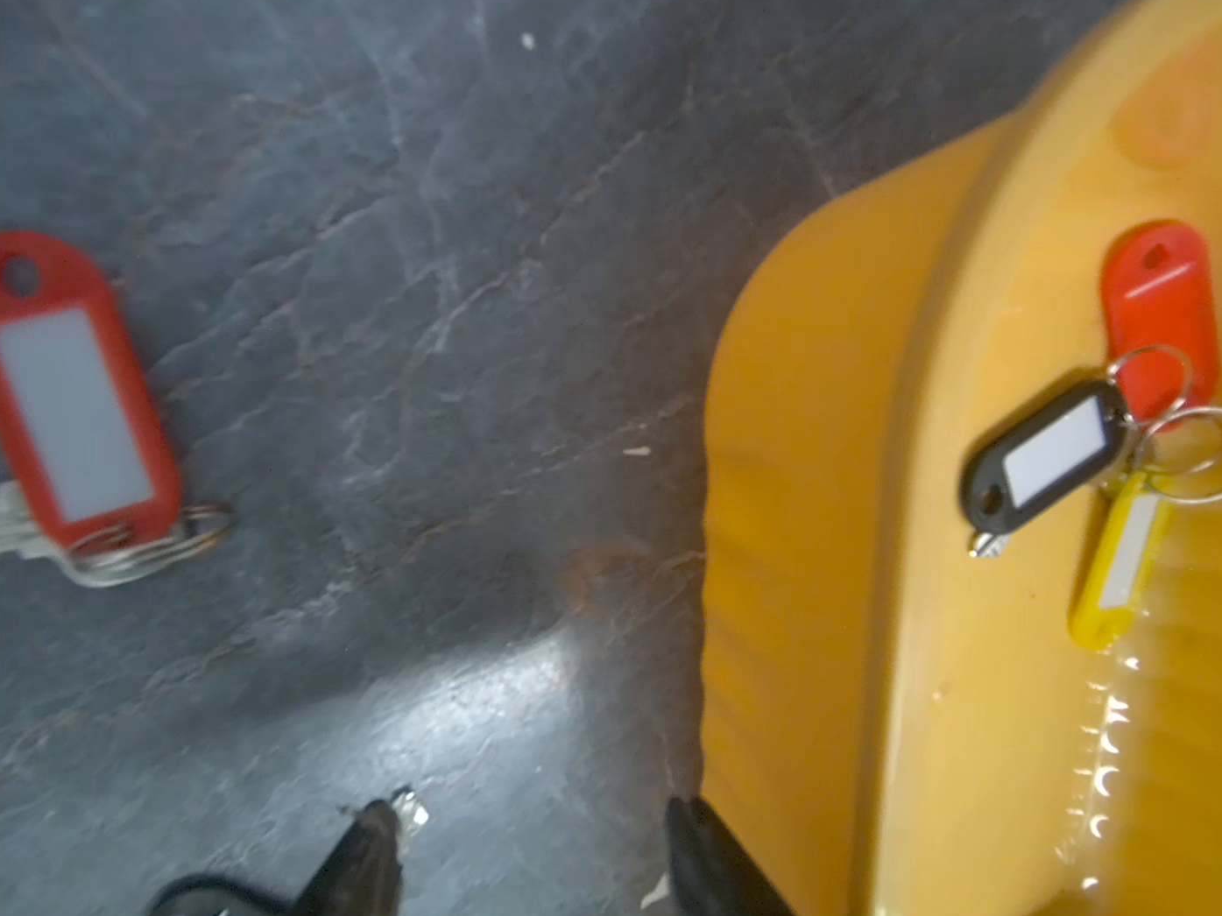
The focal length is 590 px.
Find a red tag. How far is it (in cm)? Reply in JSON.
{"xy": [1163, 316], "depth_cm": 14.0}
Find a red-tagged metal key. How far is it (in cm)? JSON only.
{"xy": [62, 417], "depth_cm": 9.4}
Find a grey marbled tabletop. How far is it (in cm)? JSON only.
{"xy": [426, 278], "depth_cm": 10.5}
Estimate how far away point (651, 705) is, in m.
0.14
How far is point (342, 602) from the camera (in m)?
0.11
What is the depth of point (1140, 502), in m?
0.15
